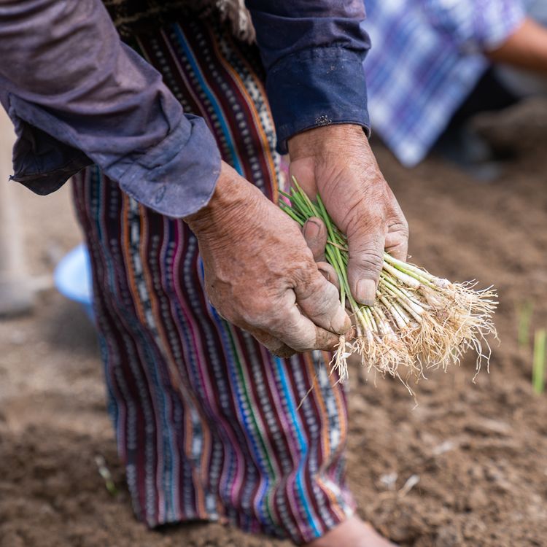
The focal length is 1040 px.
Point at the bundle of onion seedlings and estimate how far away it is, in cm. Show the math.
Position in the image: (403, 310)
Edges: (279, 203), (479, 365)
Apparent span = √((479 - 279)² + (365 - 203)²) = 257 px
Actual span ≈ 18.0 cm
Depth = focal length × actual span / apparent span = 1040 × 18.0 / 257 = 72.8 cm
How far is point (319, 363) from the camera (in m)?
0.811
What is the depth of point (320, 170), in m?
0.709
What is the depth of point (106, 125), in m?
0.601
